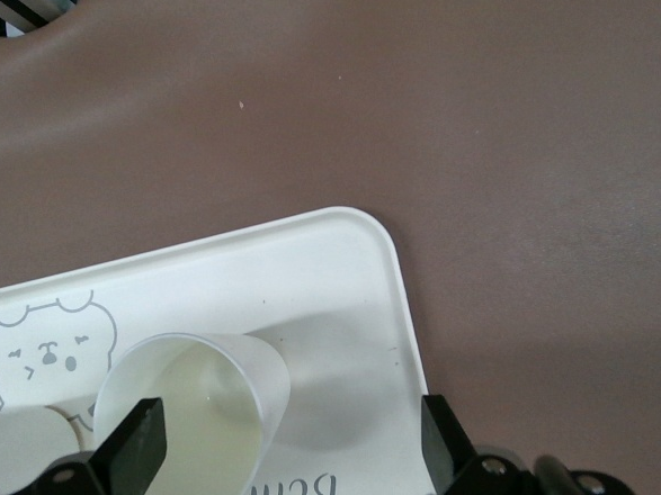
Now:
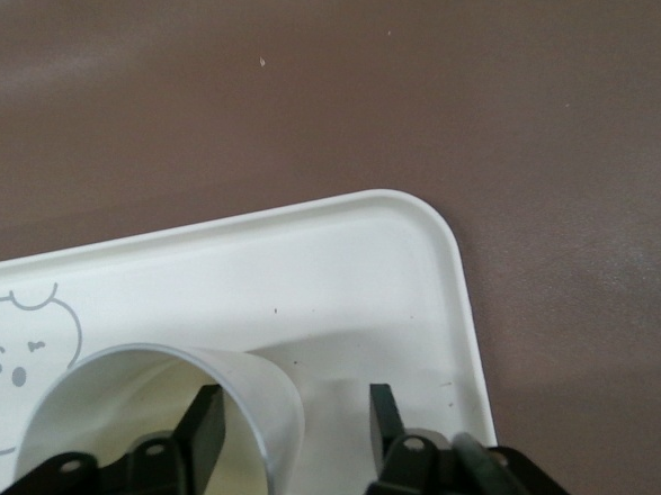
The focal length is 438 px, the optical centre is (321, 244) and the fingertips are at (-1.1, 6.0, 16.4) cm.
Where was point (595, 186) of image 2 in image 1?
[498, 194]
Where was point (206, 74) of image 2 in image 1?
[197, 117]
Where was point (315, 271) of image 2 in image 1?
[292, 270]
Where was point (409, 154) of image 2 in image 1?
[358, 176]
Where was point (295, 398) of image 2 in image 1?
[281, 365]
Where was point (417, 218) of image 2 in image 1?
[365, 227]
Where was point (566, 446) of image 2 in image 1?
[479, 388]
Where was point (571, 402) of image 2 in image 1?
[483, 356]
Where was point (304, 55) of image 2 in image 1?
[274, 98]
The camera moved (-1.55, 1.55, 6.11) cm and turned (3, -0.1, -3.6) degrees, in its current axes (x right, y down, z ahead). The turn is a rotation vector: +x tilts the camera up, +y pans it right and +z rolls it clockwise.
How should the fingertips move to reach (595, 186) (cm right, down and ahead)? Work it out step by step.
Match in image 1: (498, 194)
Lens distortion: small
Without the rotation = (498, 194) rotated by (-3, 0.1, 3.6) degrees = (500, 228)
Disparity in x = 500 - 595 = -95 px
Pixels from centre = 500 - 321 = 179 px
Depth = (focal length * move right - pixels from centre * move ahead) / disparity = (438 * (-1.55) - 179 * 6.11) / (-95) = (-678.9 - 1093.69) / (-95) = -1772.59 / (-95) = 18.7 cm
Right of the camera ≈ 11.9 cm
Down from the camera ≈ -2.5 cm
Offset = (right, down, depth) - fingertips = (11.9, -2.5, 18.7) - (-1.1, 6.0, 16.4) = (13.0, -8.5, 2.3) cm
If I closed now, would that point be between the fingertips? no
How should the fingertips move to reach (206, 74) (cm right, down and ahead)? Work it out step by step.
Match in image 1: (197, 117)
Lens distortion: small
Without the rotation = (197, 117) rotated by (-3, 0.1, 3.6) degrees = (207, 134)
Disparity in y = 134 - 74 = 60 px
Pixels from centre = 134 - 244 = -110 px
Depth = (focal length * move down - pixels from centre * move ahead) / disparity = (438 * 1.55 - (-110) * 6.11) / 60 = (678.9 - (-672.1)) / 60 = 1351 / 60 = 22.5 cm
Right of the camera = (x - centre x) * depth / focal length = (206 - 321) * 22.5 / 438 = -5.9 cm
Down from the camera = (y - centre y) * depth / focal length = (74 - 244) * 22.5 / 438 = -8.7 cm
Offset = (right, down, depth) - fingertips = (-5.9, -8.7, 22.5) - (-1.1, 6.0, 16.4) = (-4.8, -14.7, 6.1) cm
If I closed now, would that point be between the fingertips? no
